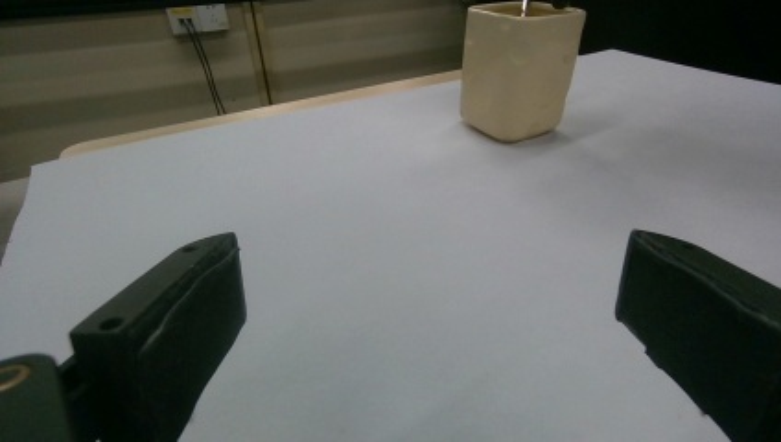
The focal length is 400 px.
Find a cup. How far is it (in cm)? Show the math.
Position in the image: (522, 70)
Edge pixels: (462, 61), (569, 80)
Apparent size = √((569 − 462)² + (80 − 61)²) = 109 px
Physical size ≈ 9.7 cm
Depth = focal length × physical size ÷ apparent size = 400 × 9.7 ÷ 109 = 35.6 cm
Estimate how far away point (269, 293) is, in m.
0.225
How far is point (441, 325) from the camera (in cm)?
20.6
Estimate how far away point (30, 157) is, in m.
1.196
